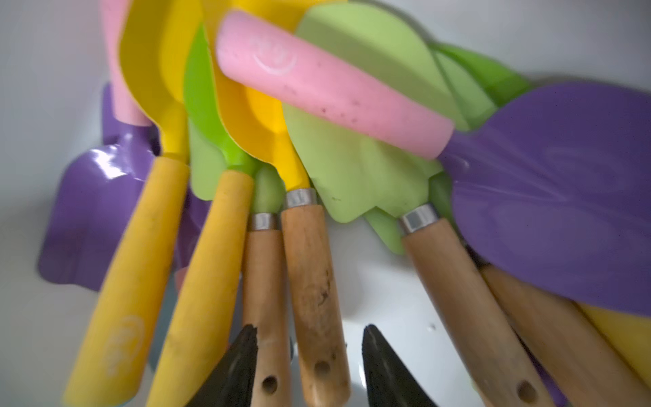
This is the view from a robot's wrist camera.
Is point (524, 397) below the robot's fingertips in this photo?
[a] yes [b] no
[a] yes
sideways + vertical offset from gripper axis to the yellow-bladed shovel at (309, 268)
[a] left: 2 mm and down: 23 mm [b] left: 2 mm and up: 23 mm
[b] left: 2 mm and up: 23 mm
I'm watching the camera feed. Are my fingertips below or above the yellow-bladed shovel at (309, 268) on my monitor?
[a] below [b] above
[a] below
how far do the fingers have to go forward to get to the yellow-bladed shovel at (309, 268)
11 mm
